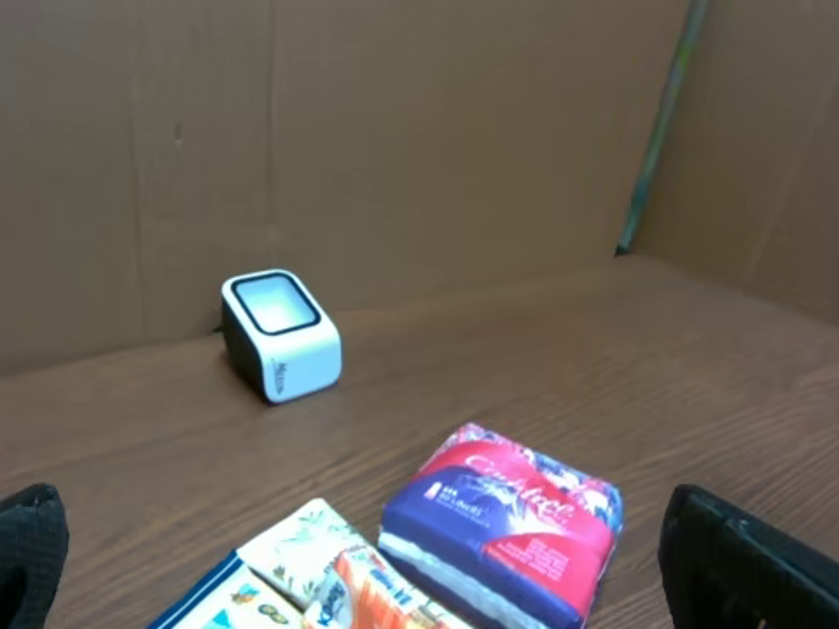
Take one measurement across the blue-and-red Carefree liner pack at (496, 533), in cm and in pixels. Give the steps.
Physical span ~ 12.9 cm
Opposite edges: (400, 491), (599, 578)
Span in pixels = sqrt((599 - 400)**2 + (578 - 491)**2) = 217 px
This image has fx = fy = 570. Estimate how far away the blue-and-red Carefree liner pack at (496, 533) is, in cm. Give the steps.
Distance from the camera = focal length * physical span / span in pixels = 570 * 12.9 / 217 = 33.9 cm
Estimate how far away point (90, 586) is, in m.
0.36
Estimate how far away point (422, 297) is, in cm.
80.0
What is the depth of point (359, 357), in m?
0.64
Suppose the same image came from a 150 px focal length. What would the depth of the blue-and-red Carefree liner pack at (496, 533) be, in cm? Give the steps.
Distance from the camera = focal length * physical span / span in pixels = 150 * 12.9 / 217 = 8.9 cm
